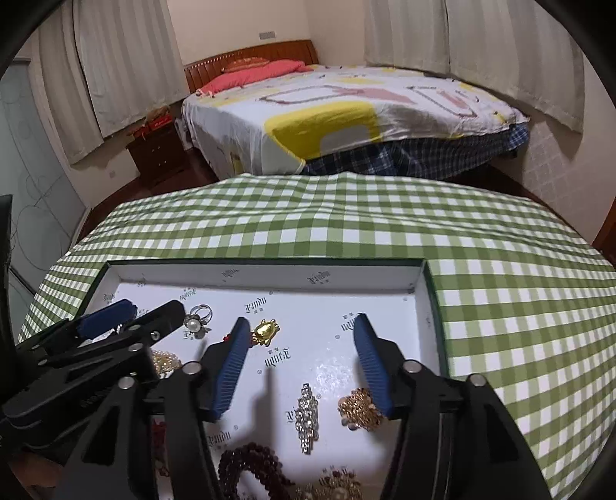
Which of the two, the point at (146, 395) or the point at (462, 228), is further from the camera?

point at (462, 228)

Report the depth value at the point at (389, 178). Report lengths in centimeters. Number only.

32.2

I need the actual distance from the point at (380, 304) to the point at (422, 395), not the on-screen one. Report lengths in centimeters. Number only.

11.2

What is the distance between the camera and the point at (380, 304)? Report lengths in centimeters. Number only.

16.9

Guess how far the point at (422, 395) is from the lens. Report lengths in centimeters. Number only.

6.0

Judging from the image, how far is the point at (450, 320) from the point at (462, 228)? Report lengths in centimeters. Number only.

12.2

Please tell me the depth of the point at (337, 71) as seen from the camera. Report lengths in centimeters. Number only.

116.0

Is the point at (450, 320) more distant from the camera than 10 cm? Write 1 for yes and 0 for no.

1

